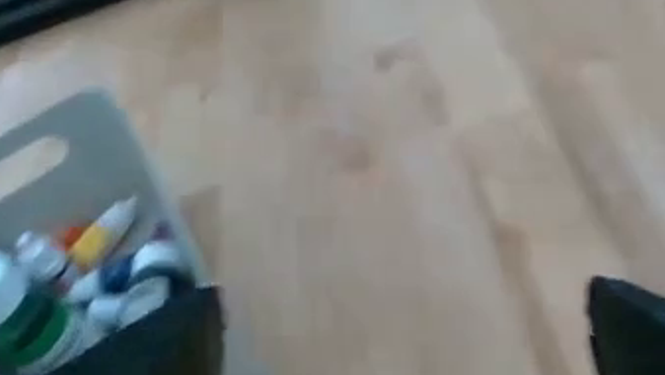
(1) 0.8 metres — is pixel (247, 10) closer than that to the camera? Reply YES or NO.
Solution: YES
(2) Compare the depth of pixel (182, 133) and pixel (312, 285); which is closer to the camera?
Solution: Pixel (312, 285)
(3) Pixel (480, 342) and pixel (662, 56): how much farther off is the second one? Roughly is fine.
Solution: 0.07 metres
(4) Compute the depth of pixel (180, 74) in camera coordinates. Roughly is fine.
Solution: 0.48 metres
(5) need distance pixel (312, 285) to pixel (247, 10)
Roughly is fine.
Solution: 0.28 metres
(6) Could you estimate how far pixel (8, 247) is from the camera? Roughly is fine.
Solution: 0.36 metres
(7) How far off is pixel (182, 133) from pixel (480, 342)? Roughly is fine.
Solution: 0.25 metres
